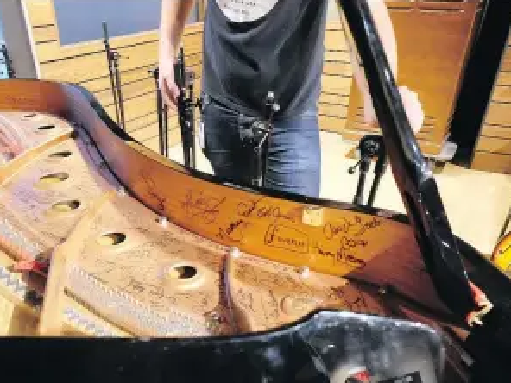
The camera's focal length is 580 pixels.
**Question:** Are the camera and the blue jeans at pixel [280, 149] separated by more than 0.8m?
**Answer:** Yes

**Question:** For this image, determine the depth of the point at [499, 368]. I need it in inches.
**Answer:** The camera is 39.7in from the point at [499, 368].

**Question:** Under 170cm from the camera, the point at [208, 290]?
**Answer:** Yes

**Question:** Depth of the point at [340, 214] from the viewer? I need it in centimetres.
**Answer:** Depth: 127.4cm.

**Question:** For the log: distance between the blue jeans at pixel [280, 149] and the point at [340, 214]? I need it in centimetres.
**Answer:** I get 66.6cm.

